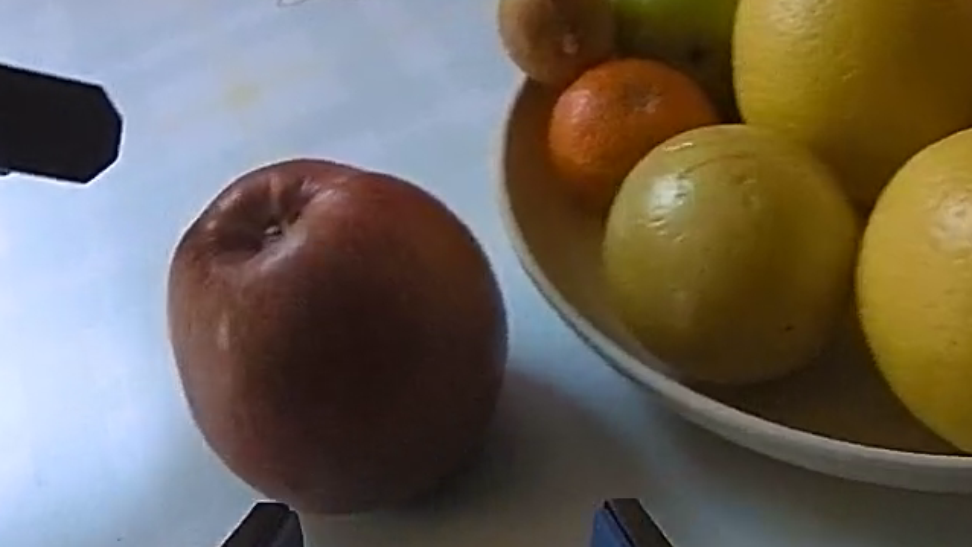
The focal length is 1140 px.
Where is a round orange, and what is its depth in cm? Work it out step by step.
Pixel: (617, 111)
Edge pixels: (555, 171), (682, 72)
Span in pixels = √((682 − 555)² + (171 − 72)²) = 161 px
True span ≈ 3.5 cm
Depth = focal length × true span ÷ span in pixels = 1140 × 3.5 ÷ 161 = 24.8 cm
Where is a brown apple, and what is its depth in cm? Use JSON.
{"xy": [329, 303], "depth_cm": 18.2}
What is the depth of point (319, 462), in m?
0.188
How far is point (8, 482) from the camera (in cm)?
23.9
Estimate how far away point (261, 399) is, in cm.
18.5
